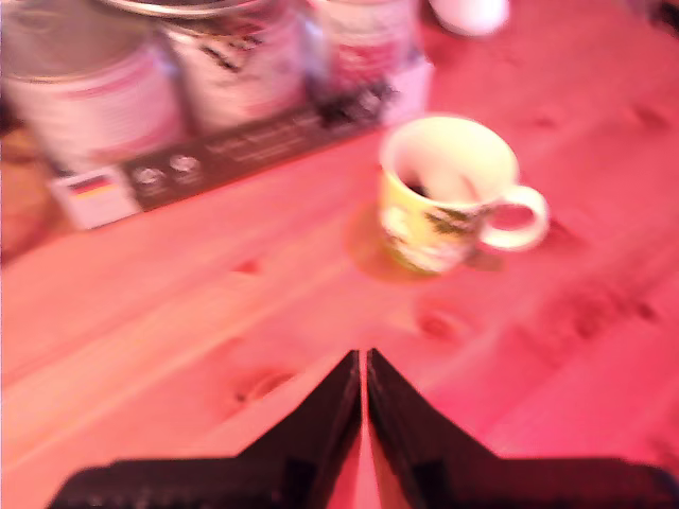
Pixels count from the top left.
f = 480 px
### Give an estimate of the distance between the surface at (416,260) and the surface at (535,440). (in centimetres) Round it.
About 13 centimetres.

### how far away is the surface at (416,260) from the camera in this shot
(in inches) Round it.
Around 13 inches.

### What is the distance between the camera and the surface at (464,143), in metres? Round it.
Looks like 0.33 metres.

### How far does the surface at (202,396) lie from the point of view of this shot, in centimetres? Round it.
29 centimetres, roughly.

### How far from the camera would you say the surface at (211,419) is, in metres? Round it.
Estimated at 0.28 metres.

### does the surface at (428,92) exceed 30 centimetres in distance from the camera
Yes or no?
Yes

